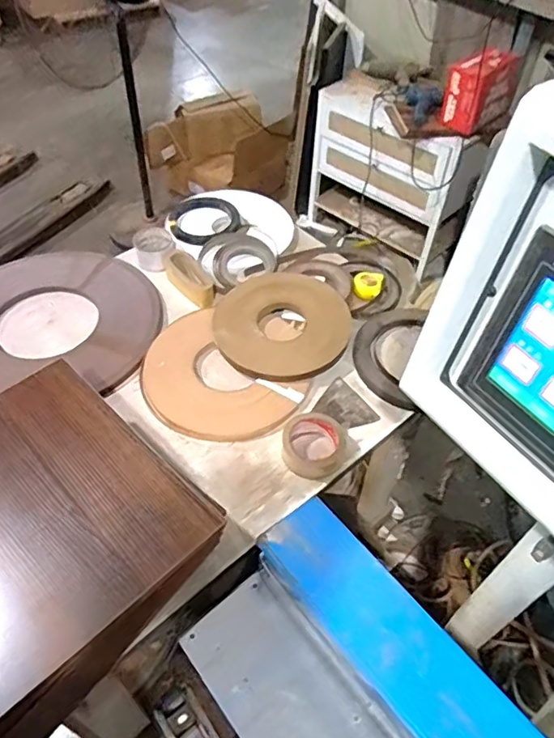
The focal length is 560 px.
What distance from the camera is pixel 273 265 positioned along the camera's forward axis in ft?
3.892

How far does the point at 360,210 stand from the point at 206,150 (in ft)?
2.548

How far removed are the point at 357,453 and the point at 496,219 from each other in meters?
0.511

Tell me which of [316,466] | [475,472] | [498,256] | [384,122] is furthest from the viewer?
[384,122]

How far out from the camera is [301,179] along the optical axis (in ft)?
8.818

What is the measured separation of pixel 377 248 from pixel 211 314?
1658mm

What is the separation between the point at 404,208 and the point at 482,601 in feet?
6.069

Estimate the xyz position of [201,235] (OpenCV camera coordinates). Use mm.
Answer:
(-166, -292, 1223)

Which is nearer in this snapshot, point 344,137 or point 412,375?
point 412,375

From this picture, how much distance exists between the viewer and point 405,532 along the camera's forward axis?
1693mm

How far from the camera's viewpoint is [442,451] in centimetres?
174.9

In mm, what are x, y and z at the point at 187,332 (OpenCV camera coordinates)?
(-166, -67, 1035)

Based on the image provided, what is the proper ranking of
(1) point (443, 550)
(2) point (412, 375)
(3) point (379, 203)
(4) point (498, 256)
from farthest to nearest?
(3) point (379, 203), (1) point (443, 550), (2) point (412, 375), (4) point (498, 256)

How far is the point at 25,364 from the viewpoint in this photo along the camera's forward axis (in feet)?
3.319

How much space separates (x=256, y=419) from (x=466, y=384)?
0.434 metres

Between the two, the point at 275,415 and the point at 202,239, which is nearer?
the point at 275,415

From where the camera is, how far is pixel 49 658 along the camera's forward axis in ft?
1.859

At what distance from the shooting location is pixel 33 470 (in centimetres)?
71.5

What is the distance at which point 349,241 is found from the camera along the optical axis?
2.648 m

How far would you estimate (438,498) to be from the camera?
69.39 inches

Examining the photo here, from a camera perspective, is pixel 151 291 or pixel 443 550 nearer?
pixel 151 291

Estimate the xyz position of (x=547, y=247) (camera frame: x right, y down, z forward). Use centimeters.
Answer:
(21.6, -9.7, 44.6)

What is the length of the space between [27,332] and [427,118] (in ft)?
5.380
